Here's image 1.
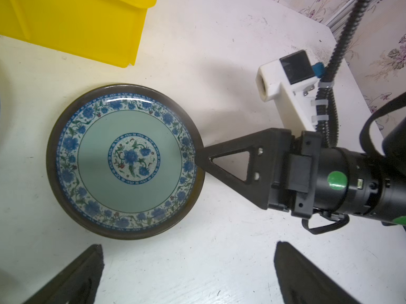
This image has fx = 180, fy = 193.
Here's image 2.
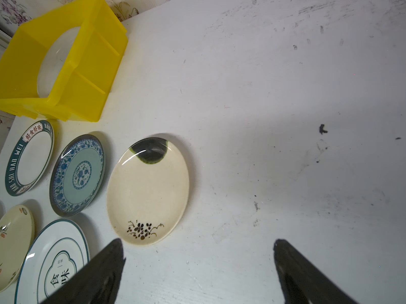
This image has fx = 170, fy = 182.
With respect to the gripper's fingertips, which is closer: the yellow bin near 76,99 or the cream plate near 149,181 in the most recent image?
cream plate

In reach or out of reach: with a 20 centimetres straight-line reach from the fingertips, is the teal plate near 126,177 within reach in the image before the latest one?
yes

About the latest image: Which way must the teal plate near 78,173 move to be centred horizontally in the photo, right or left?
right

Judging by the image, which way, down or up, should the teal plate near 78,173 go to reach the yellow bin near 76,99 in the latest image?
up

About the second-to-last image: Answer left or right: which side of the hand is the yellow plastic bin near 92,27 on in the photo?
left

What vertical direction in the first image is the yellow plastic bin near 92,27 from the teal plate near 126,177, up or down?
up

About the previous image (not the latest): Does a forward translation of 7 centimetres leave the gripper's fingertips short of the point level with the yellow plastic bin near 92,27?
yes

